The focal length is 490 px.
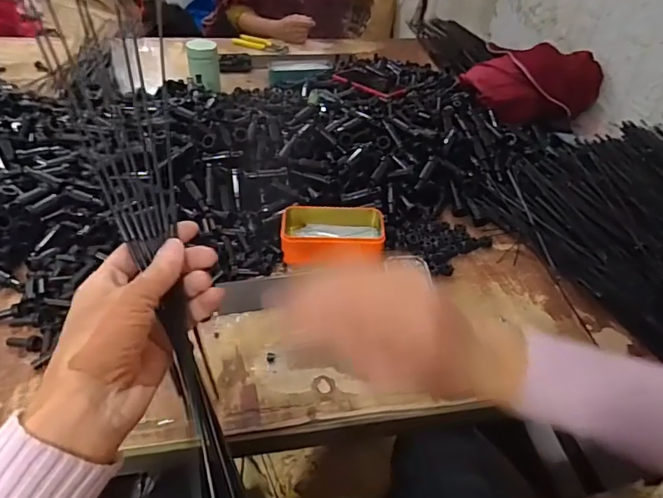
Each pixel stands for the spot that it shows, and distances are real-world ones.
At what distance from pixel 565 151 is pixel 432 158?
221mm

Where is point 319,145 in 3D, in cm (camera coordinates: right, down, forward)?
(-1.9, -17.0, 79.8)

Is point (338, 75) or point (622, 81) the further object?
point (338, 75)

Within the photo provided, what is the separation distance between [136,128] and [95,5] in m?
1.713

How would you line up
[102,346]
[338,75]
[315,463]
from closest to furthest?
[102,346]
[338,75]
[315,463]

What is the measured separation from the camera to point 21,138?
771mm

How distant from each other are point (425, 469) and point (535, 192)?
435 mm

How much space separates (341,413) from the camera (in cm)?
52.3

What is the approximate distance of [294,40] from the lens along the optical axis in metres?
1.296

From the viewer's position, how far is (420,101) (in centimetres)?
87.3

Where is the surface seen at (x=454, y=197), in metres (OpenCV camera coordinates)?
(0.196, -0.083, 0.781)

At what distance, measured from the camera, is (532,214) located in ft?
2.363

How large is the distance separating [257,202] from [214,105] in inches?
9.19

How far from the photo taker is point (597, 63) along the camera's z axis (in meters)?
0.890

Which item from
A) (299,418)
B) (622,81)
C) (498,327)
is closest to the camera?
(299,418)

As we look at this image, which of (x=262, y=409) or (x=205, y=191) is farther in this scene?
(x=205, y=191)

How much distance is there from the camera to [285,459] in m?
1.199

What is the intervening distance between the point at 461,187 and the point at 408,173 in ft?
0.294

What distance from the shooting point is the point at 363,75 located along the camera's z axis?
41.45 inches

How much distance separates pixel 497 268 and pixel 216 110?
521mm

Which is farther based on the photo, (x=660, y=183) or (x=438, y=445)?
(x=660, y=183)

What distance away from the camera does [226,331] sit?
1.924 ft

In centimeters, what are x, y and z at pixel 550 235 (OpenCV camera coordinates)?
(31.2, -2.0, 70.1)
